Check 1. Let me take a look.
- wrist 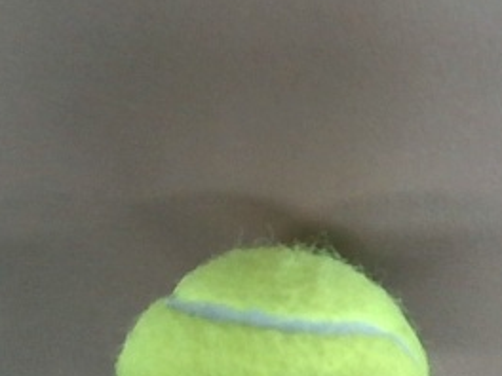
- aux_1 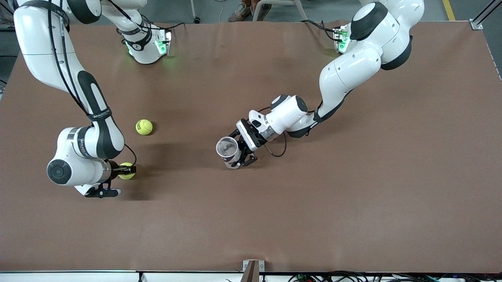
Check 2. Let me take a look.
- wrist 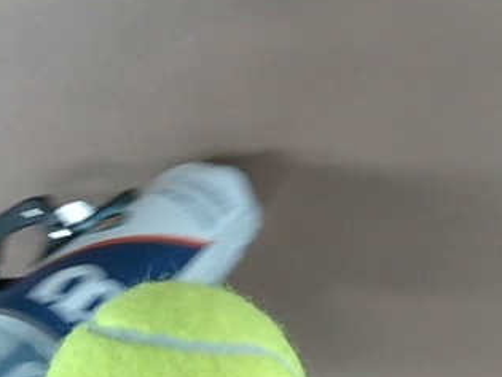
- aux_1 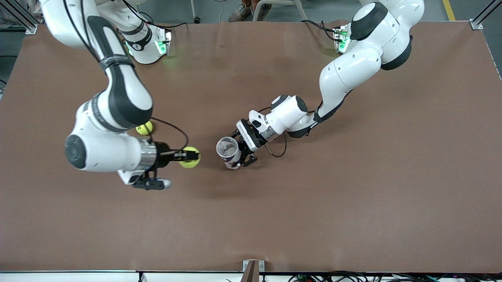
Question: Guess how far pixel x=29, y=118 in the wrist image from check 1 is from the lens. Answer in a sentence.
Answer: The camera's distance to pixel x=29, y=118 in the wrist image from check 1 comes out to 6.6 in.

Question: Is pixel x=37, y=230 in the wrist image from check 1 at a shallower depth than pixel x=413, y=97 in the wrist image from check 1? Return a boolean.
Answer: false

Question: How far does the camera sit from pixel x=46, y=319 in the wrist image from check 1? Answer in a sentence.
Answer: The depth of pixel x=46, y=319 in the wrist image from check 1 is 7.5 in.

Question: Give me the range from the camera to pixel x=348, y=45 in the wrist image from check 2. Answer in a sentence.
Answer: Pixel x=348, y=45 in the wrist image from check 2 lies at roughly 14.0 in from the camera.

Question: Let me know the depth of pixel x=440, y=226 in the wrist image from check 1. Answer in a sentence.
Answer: Seen from the camera, pixel x=440, y=226 in the wrist image from check 1 lies at a depth of 6.6 in.

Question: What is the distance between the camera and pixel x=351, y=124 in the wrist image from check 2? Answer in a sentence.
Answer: The camera sees pixel x=351, y=124 in the wrist image from check 2 at a depth of 14.6 in.

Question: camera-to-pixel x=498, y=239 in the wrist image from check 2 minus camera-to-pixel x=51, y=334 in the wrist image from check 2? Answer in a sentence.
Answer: The offset in depth of pixel x=498, y=239 in the wrist image from check 2 relative to pixel x=51, y=334 in the wrist image from check 2 is 4.5 in.

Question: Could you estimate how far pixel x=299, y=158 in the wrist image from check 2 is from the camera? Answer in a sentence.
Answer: From the lens, pixel x=299, y=158 in the wrist image from check 2 is about 15.4 in away.

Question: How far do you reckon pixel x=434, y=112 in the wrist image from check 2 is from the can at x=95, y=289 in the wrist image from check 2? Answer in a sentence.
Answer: A string stretched from pixel x=434, y=112 in the wrist image from check 2 to the can at x=95, y=289 in the wrist image from check 2 would measure 8.3 in.

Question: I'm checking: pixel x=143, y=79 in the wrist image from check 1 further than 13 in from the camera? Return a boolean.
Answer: false

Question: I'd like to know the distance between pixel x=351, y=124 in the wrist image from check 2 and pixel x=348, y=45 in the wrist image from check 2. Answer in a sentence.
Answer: The Euclidean distance from pixel x=351, y=124 in the wrist image from check 2 to pixel x=348, y=45 in the wrist image from check 2 measures 1.8 in.

